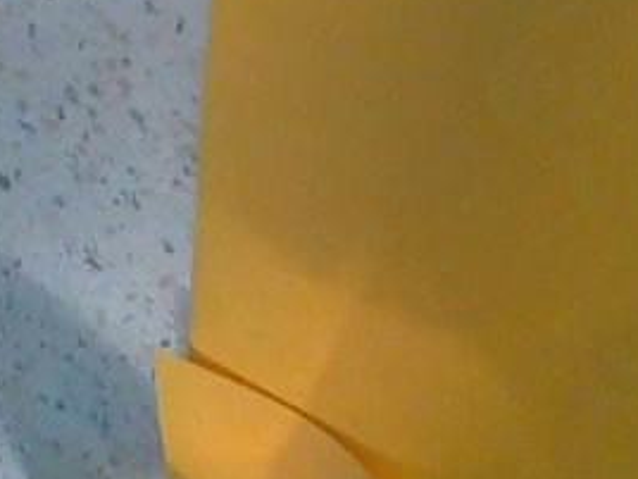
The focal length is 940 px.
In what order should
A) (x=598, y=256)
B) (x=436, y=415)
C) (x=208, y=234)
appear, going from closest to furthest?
(x=598, y=256) → (x=436, y=415) → (x=208, y=234)

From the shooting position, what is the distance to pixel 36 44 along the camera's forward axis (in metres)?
0.158

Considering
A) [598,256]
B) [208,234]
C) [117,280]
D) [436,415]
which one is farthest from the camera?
[117,280]

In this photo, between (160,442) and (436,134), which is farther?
(160,442)

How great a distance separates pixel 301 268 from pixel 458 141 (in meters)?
0.034

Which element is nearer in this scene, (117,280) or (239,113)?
(239,113)

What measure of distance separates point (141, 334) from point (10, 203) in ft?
0.117

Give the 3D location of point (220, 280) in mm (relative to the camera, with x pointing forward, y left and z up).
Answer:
(145, 15, -6)

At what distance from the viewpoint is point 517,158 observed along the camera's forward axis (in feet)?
0.340

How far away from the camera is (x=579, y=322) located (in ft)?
0.347

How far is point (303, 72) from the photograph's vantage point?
0.394 feet

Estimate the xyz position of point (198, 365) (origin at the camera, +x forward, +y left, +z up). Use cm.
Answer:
(15.7, 1.9, -2.1)

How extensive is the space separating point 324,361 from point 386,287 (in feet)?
0.059

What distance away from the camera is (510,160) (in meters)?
0.104

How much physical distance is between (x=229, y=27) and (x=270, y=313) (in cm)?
4.1

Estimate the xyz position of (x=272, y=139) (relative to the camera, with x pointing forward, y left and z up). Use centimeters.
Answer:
(12.8, 0.6, 1.3)

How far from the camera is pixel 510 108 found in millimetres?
102

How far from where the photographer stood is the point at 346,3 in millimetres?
112

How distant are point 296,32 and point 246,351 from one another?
0.051 meters

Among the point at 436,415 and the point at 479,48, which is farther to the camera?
the point at 436,415

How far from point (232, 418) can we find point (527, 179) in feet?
0.233

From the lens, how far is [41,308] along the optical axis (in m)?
0.185

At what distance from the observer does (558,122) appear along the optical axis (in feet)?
0.325
